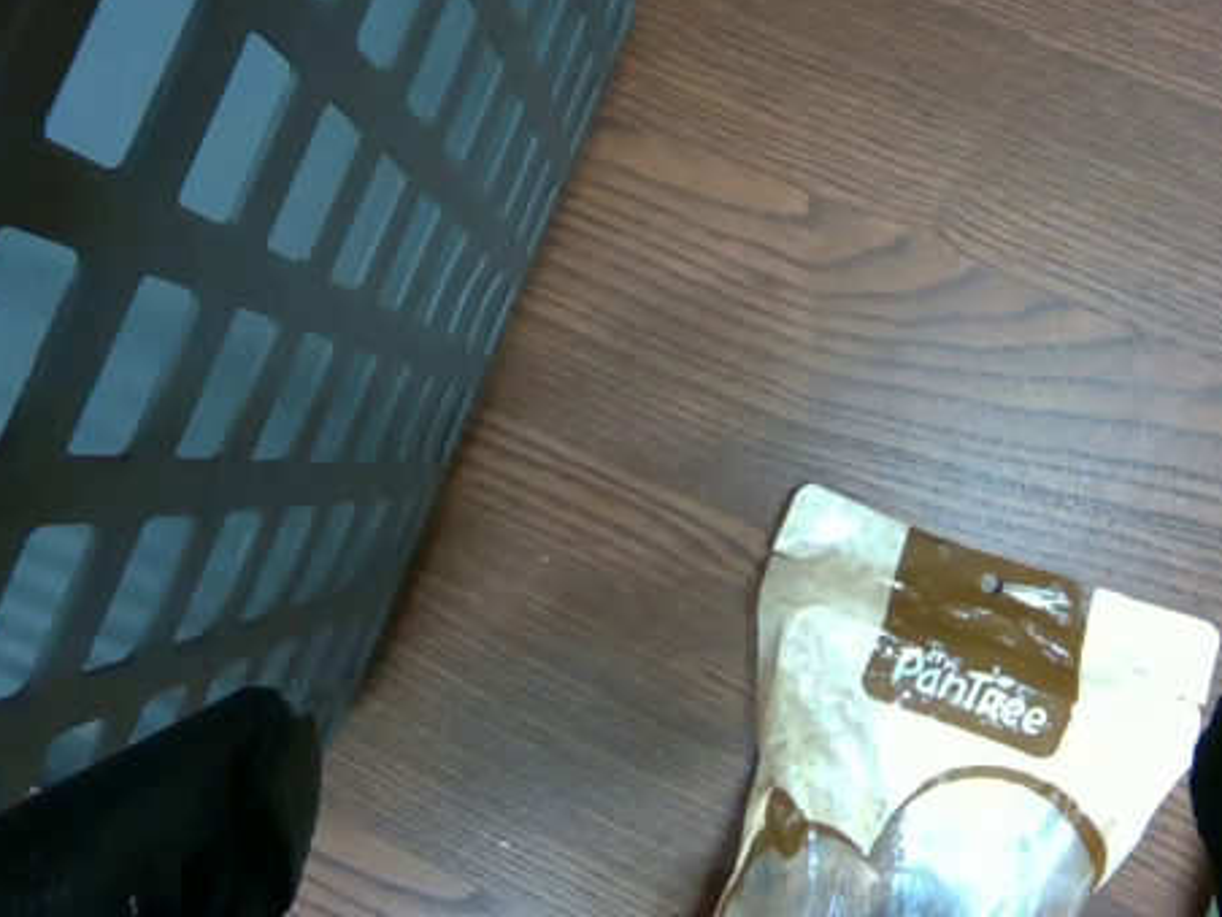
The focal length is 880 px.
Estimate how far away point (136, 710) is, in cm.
16.3
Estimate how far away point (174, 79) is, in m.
0.113
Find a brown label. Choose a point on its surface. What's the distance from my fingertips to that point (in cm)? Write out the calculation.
Where the fingertips would meet: at (716, 743), depth ~ 9.5 cm
Brown label: at (977, 658), depth ~ 30.2 cm
Ahead = object depth - fingertip depth = 30.2 - 9.5 = 20.7 cm
Right of the fingertips ~ 8.8 cm
Down from the fingertips ~ 4.4 cm
Distance = sqrt(ahead**2 + right**2 + down**2) = sqrt(20.7**2 + 8.8**2 + 4.4**2) = 22.9 cm
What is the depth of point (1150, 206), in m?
0.328
